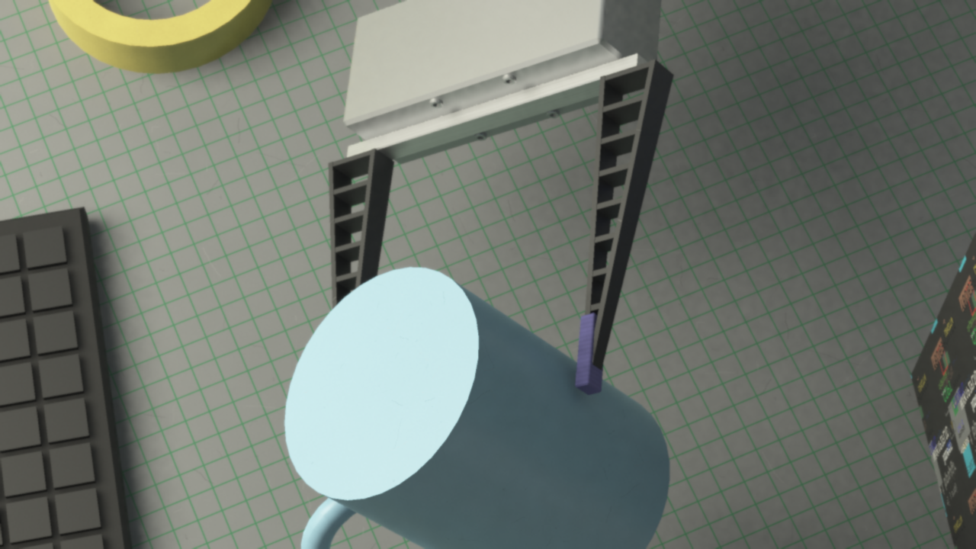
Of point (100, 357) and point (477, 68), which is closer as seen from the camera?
point (477, 68)

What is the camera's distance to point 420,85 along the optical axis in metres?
0.883

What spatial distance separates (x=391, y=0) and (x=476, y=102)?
0.549 ft

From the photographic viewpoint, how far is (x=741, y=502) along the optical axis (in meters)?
0.940

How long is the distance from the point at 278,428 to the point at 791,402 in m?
0.206

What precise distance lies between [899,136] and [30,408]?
0.377 m

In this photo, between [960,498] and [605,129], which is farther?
[960,498]

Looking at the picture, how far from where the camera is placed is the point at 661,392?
95.9 cm

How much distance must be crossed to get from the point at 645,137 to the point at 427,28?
11.5 centimetres

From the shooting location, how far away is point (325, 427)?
0.782 meters

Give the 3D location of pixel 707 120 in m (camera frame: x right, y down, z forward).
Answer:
(0.093, -0.065, 1.008)

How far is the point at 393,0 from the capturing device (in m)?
1.031

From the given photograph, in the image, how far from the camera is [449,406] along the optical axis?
750 mm

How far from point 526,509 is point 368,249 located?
149 millimetres

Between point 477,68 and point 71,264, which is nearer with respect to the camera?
point 477,68

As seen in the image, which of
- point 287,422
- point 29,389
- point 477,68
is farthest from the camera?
point 29,389

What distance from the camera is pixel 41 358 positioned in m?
0.949

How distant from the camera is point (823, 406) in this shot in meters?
0.956

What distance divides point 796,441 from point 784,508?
0.095 ft

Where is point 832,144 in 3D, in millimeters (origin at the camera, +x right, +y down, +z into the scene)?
(145, -55, 1004)

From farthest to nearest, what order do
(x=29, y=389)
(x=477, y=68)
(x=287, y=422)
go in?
(x=29, y=389), (x=477, y=68), (x=287, y=422)

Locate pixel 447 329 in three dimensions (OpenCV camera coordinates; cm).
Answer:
(-1.3, 1.8, 76.5)

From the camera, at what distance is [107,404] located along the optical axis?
0.942 m
